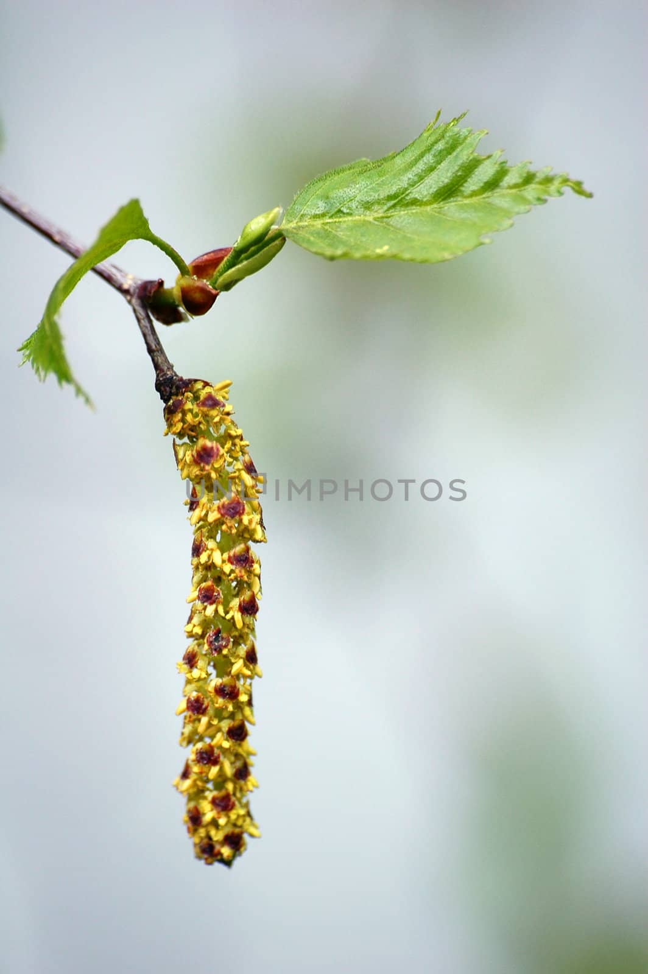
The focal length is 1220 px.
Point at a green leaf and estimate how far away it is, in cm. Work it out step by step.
Pixel: (418, 199)
Edge pixels: (281, 229), (579, 182)
Apparent span = sqrt((579 - 281)^2 + (229 - 182)^2) = 302 px
Physical span: about 2.6 cm
Distance from the camera = focal length * physical span / apparent span = 1220 * 2.6 / 302 = 10.5 cm
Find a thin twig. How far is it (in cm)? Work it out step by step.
Pixel: (154, 343)
Edge pixels: (139, 282), (170, 397)
Apparent span = sqrt((170 - 139)^2 + (397 - 282)^2) = 119 px
Physical span: about 1.1 cm
Distance from the camera = focal length * physical span / apparent span = 1220 * 1.1 / 119 = 11.3 cm
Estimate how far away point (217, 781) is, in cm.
10.8
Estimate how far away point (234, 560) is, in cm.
10.5
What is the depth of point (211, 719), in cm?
10.7
